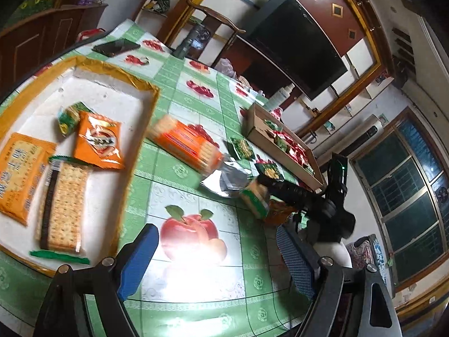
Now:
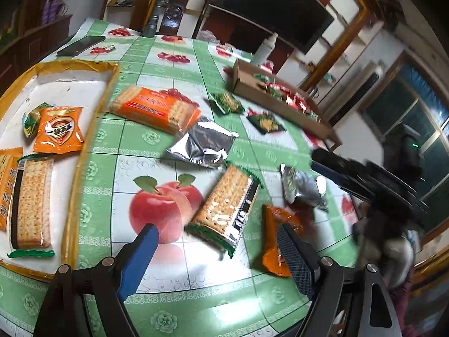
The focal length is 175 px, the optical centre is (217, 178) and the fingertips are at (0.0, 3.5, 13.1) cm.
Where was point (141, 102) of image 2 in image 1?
[177, 136]
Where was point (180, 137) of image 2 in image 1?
[207, 175]
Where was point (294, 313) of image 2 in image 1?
[273, 330]
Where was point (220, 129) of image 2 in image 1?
[242, 169]
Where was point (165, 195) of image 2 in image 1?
[190, 224]
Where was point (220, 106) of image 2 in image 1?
[236, 151]
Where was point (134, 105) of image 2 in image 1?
[171, 138]
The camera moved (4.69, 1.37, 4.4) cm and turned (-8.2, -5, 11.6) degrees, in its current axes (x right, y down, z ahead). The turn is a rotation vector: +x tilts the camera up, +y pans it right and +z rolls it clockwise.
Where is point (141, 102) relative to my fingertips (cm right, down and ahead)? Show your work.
Same point in image 1: (177, 136)
Lens distortion: too large to triangulate
Estimated depth: about 20.2 cm
Right of the camera: about -10.1 cm
Down from the camera: about -10.0 cm
From the fingertips = (right, down, depth) - fingertips = (-10.1, -10.0, 20.2) - (0.0, 3.5, 13.1) = (-10.1, -13.5, 7.1) cm
Is that point where the fingertips would close? no
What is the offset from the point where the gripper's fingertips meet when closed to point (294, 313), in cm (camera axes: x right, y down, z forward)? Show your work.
Same point in image 1: (273, 330)
Lens distortion: too large to triangulate
Estimated depth: about 15.0 cm
Right of the camera: about 9.4 cm
Down from the camera: about 16.5 cm
From the fingertips = (right, down, depth) - fingertips = (9.4, 16.5, 15.0) - (0.0, 3.5, 13.1) = (9.4, 13.0, 1.9) cm
Is that point where the fingertips would close? no
